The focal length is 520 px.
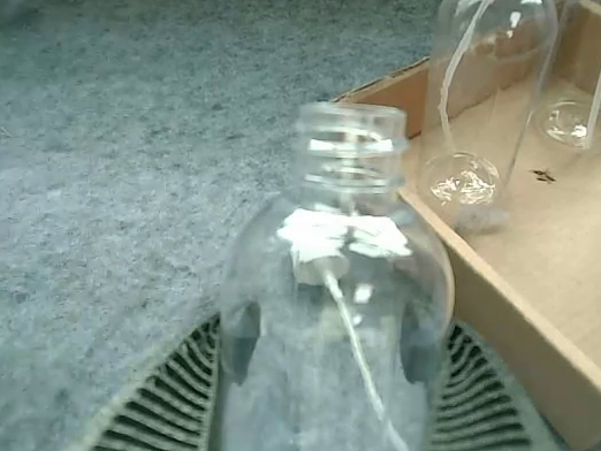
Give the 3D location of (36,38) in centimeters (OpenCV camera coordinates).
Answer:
(-18.1, -12.8, 36.3)

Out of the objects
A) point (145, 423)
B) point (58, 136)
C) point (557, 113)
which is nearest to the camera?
point (145, 423)

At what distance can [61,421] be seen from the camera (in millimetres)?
197

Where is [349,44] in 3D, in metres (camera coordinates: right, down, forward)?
(0.031, -0.114, 0.323)

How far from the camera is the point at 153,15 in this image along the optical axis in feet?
1.20

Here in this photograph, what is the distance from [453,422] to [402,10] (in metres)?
0.31

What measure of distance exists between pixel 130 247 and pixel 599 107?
0.23 metres

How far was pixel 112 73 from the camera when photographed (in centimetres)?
33.0

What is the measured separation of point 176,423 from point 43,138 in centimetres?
25.4

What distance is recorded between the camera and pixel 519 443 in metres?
0.08

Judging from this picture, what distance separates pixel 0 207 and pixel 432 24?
0.881 ft

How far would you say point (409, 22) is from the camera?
33.0 cm

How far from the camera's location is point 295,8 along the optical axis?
354mm

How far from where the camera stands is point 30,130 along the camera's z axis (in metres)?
0.30

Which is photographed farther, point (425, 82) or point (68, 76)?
point (68, 76)

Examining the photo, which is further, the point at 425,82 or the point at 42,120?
the point at 42,120

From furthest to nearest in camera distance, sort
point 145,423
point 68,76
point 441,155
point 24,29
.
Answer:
point 24,29 → point 68,76 → point 441,155 → point 145,423

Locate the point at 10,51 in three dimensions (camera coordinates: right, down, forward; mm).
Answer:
(-194, -117, 357)

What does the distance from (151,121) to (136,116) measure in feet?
0.04

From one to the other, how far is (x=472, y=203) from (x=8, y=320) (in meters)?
0.20

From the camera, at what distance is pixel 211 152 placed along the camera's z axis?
0.28m

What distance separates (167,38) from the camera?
1.139ft
